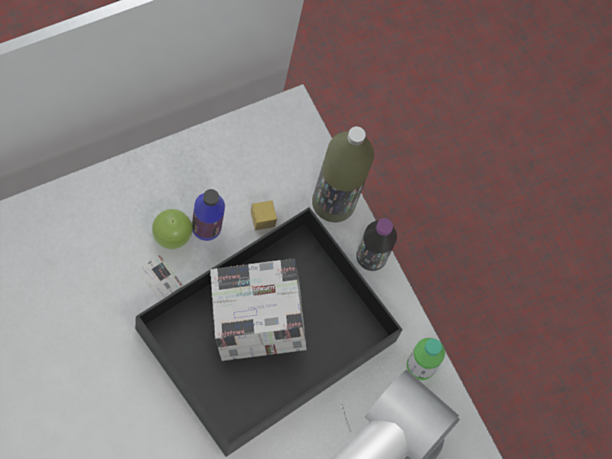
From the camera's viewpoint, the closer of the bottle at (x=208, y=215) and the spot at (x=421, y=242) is the bottle at (x=208, y=215).
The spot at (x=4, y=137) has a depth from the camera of 2.91 meters.
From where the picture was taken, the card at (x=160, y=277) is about 2.94 meters away.
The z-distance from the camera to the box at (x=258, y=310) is 2.80 meters.
